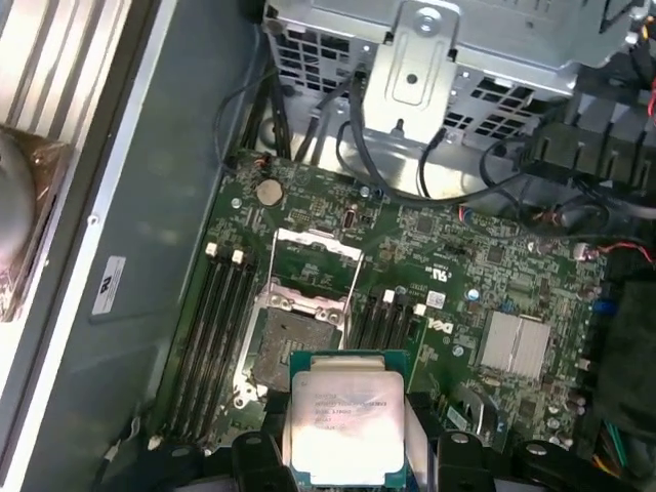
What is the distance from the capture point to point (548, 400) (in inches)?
11.94

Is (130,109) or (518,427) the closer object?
(130,109)

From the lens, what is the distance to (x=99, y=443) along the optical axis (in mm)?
248

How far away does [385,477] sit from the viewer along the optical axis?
0.16m

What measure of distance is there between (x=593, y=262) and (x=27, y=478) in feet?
1.21

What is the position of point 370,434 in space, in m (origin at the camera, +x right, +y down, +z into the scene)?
(0.017, 0.070, 0.154)

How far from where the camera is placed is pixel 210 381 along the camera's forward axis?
30.8cm

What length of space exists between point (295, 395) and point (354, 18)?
0.22 m

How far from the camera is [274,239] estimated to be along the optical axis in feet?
1.03

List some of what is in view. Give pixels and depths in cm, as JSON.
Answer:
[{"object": "small square socket", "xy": [279, 347], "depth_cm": 30.7}, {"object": "held chip", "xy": [347, 424], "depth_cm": 15.4}, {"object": "thin silver-grey metal frame plate", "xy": [319, 243], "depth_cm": 31.3}, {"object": "green circuit board", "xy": [482, 267], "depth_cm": 31.2}]

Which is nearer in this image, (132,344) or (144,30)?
(144,30)

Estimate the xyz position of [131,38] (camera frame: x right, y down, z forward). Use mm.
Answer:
(-84, -91, 173)

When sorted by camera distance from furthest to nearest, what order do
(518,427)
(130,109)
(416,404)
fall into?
(518,427) > (130,109) > (416,404)

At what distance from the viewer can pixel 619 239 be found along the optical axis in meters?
0.29

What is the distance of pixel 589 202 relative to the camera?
0.29 m

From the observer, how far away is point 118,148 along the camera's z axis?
0.560ft

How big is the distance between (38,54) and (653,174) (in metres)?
0.48

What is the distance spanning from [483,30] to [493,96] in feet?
0.14
